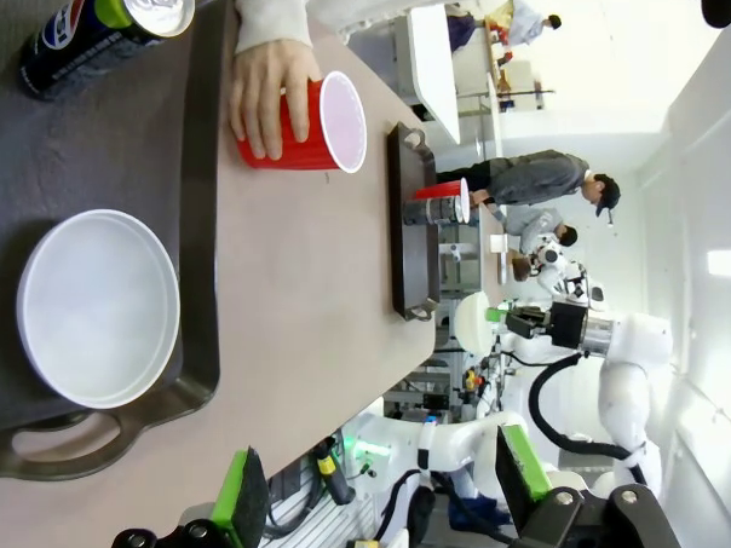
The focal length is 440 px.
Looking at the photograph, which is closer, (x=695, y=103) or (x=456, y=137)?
(x=456, y=137)

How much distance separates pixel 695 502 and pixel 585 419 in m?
1.563

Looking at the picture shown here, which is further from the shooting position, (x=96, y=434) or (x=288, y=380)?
(x=288, y=380)

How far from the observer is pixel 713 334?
8.038 feet

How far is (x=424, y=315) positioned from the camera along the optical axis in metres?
0.964

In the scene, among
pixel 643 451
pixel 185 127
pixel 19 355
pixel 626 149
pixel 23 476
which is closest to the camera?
pixel 23 476

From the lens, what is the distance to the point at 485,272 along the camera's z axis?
238.8 centimetres

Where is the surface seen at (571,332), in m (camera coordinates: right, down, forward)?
(0.356, 0.099, 0.697)

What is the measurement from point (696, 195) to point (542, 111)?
6.108ft

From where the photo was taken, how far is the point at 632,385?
647mm

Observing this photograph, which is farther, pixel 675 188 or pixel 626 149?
pixel 626 149

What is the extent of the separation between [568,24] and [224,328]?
4514mm

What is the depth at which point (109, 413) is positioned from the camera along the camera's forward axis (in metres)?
0.262

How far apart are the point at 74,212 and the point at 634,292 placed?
16.270 feet

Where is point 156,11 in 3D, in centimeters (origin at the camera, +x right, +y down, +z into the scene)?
(-9.9, -12.6, 16.6)

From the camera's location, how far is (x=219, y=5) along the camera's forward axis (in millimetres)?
340

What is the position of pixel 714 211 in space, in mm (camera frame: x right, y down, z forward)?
(2602, -478, 2509)

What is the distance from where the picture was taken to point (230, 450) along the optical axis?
38.7cm

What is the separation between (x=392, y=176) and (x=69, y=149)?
645 mm

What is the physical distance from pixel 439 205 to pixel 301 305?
0.428 metres

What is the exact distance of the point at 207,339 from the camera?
33.9 cm

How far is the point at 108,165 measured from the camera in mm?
267

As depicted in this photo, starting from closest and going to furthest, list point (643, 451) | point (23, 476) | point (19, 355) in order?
1. point (23, 476)
2. point (19, 355)
3. point (643, 451)
